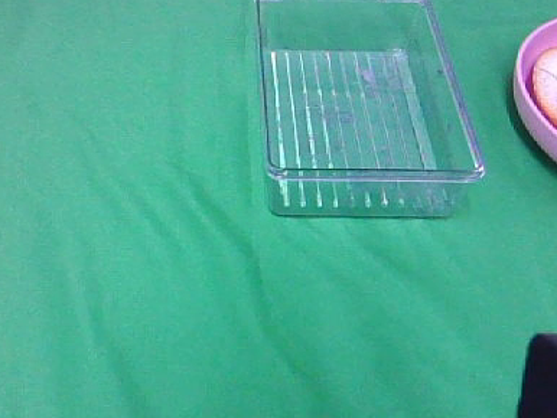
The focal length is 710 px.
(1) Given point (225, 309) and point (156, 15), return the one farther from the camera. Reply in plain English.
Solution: Between point (225, 309) and point (156, 15), the one lying at greater depth is point (156, 15).
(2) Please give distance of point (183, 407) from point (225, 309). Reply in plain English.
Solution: The Euclidean distance from point (183, 407) to point (225, 309) measures 6 centimeters.
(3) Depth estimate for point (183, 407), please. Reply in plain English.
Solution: Looking through the camera, point (183, 407) is about 38 centimeters away.
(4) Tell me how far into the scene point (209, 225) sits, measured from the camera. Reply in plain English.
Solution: In this image, the depth of point (209, 225) is roughly 46 centimeters.
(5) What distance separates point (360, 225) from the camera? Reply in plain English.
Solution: Looking through the camera, point (360, 225) is about 47 centimeters away.
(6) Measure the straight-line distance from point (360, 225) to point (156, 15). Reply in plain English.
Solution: From point (360, 225) to point (156, 15) it is 26 centimeters.
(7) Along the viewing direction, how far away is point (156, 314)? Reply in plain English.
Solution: Point (156, 314) sits 41 centimeters from the camera.
